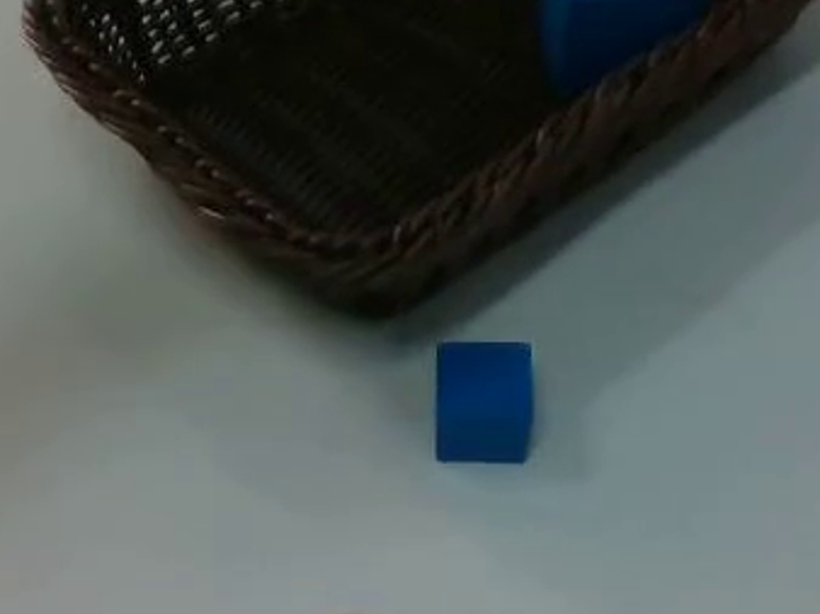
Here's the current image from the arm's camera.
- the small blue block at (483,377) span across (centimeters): 2.8
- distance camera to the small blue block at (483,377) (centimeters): 45.0
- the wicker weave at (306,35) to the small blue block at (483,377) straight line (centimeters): 19.9
